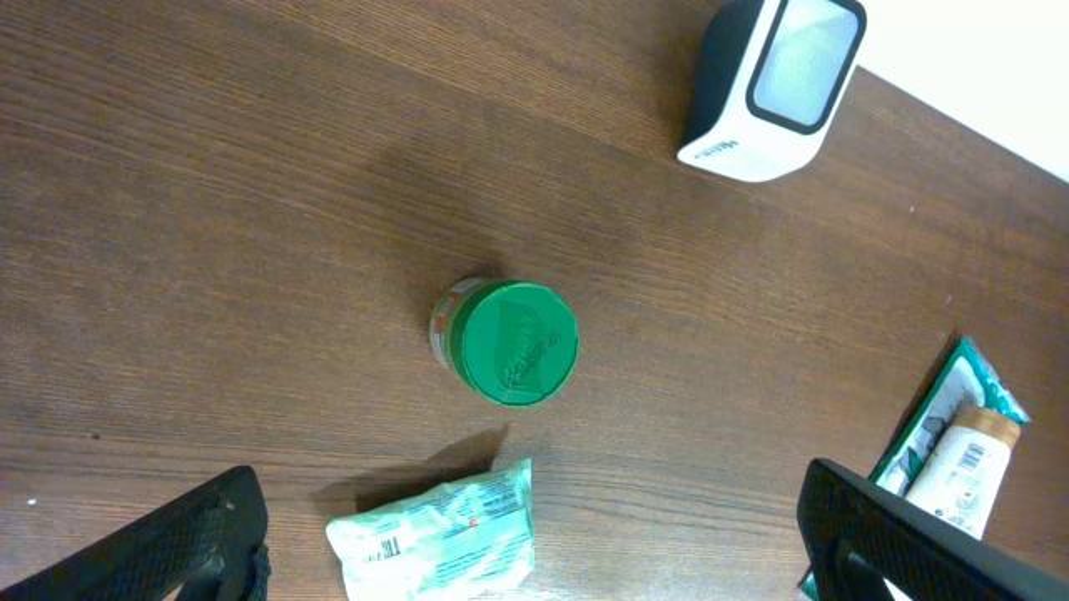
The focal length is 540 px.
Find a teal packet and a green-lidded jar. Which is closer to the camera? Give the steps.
Teal packet: at (966, 383), depth ≈ 54.3 cm
Green-lidded jar: at (503, 319), depth ≈ 27.6 cm
Depths: 27.6 < 54.3
Closer to the camera: green-lidded jar
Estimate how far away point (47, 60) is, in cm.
26.3
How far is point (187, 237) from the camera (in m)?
0.291
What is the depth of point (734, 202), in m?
0.432
